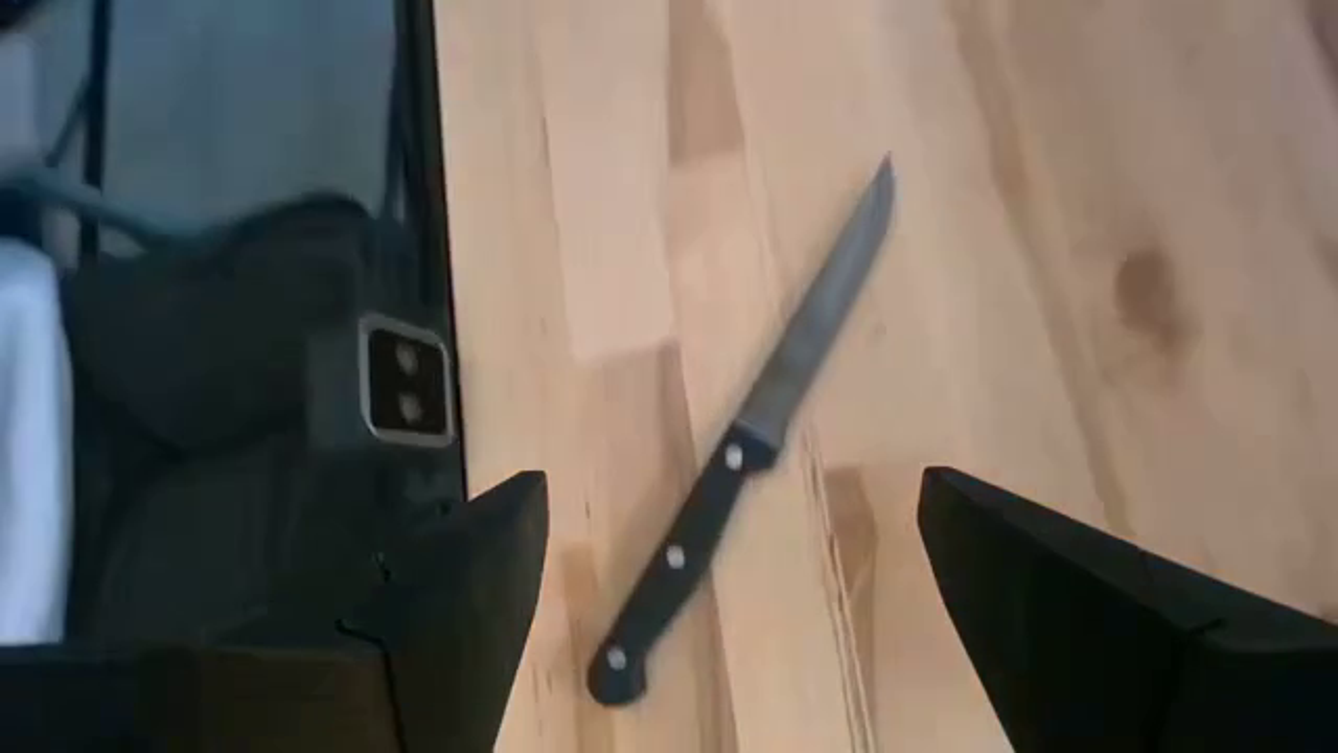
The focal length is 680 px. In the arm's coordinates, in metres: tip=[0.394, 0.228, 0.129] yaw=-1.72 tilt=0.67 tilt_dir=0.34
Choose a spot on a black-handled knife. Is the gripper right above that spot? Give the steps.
Black-handled knife: pixel (745, 452)
Spot straight below the gripper: (851, 512)
Error right in the image ≈ -0.033 m
Error up in the image ≈ 0.020 m
Image right, in the arm's axes = (cos(yaw), sin(yaw)) = (cos(-1.72), sin(-1.72)) = (-0.149, -0.989)
Image up, in the arm's axes = (-sin(yaw), cos(yaw)) = (0.989, -0.149)
Move = error right * image right + error up * image up = -0.033 * (-0.149, -0.989) + 0.020 * (0.989, -0.149) = (0.025, 0.030) m
Goal = tip + move = (0.394, 0.228) + (0.025, 0.030) = (0.419, 0.258) m
Length of the move = sqrt(0.025^2 + 0.030^2) = 0.039 m
Lined up (within 0.02 m)? 0.039 >= 0.02, so no
